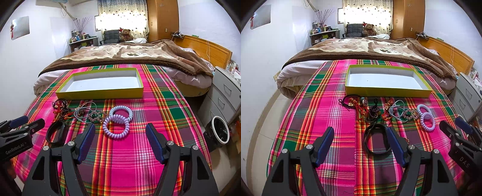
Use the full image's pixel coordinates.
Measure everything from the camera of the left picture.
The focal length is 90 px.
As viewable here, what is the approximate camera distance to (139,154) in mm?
142

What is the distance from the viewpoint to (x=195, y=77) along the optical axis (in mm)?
530

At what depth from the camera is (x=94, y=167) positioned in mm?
126

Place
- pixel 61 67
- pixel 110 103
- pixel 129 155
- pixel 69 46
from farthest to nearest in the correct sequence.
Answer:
pixel 69 46 > pixel 61 67 > pixel 110 103 > pixel 129 155

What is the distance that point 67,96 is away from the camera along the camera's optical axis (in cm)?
25.7

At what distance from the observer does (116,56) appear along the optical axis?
0.782m

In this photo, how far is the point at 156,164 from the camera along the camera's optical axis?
124 millimetres

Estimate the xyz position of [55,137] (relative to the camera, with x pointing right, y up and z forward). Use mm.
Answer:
(-153, -85, 169)

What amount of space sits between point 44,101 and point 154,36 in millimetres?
2308

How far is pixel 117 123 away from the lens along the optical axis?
0.653ft

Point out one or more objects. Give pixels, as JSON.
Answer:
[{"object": "bin", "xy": [220, 131]}]

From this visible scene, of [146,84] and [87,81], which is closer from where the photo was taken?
[146,84]

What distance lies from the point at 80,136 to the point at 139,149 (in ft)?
0.374

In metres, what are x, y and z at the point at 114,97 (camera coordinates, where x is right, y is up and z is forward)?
(-0.014, 0.011, 0.258)

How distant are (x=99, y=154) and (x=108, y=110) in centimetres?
11.4

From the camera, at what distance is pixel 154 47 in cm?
130.3

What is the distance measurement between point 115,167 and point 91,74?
348 millimetres

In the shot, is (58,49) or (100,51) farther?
(58,49)
